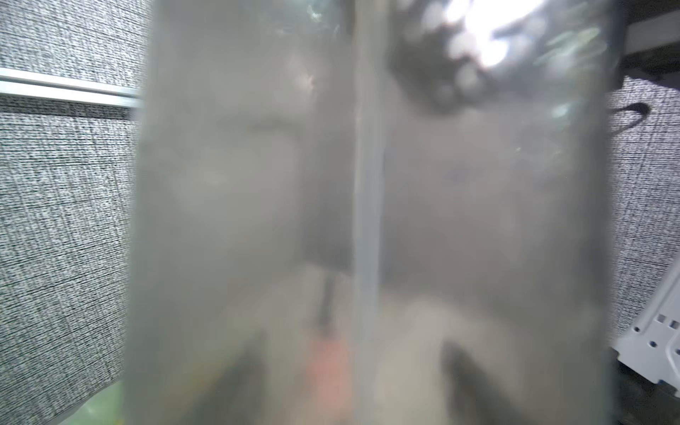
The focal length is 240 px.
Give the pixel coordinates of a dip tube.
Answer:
(366, 220)

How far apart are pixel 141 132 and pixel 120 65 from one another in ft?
0.54

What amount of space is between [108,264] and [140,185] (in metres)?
0.19

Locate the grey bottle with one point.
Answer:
[257, 220]

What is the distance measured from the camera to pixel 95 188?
39.7cm

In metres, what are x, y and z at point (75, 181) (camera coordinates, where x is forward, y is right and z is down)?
(0.378, -0.434, -0.052)

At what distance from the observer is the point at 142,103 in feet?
1.11

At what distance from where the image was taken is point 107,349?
0.44 metres

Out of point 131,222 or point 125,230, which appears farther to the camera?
point 125,230

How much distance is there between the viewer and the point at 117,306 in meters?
0.44

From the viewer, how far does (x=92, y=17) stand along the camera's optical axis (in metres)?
0.37

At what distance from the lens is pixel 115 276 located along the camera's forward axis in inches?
17.15

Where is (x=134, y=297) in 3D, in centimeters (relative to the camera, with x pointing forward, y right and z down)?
(37.7, -33.9, 12.2)

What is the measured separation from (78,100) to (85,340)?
1.223 ft

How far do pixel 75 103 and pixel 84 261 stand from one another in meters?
0.24

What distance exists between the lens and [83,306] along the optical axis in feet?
1.33

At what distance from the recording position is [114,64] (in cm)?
39.5

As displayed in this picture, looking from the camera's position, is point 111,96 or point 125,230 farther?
point 125,230
